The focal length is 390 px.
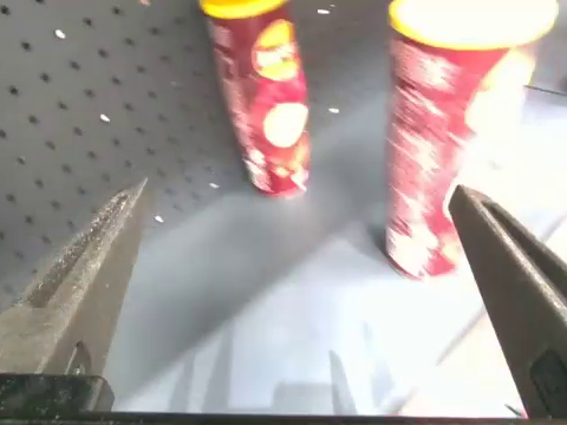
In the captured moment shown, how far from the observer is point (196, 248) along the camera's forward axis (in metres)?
0.39

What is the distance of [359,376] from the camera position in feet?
0.89

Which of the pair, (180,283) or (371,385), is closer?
(371,385)

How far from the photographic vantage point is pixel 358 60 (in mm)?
501

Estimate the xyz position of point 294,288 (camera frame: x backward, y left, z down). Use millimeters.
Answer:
(-331, -9, 65)

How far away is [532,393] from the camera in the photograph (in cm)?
8.6

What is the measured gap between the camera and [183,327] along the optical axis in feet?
1.03

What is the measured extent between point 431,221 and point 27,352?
0.27m

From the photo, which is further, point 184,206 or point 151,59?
point 184,206

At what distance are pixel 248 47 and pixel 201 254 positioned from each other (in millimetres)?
196

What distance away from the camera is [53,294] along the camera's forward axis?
8.1 centimetres

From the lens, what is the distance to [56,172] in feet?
1.07

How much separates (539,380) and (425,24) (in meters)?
0.18

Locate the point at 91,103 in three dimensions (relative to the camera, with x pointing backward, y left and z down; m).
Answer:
(-0.321, 0.163, -0.093)

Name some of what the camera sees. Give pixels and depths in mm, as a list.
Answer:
- back can [265,106]: 358 mm

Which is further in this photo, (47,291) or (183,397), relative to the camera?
(183,397)

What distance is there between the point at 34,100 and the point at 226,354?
24.7 cm

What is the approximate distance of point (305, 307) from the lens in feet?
1.04
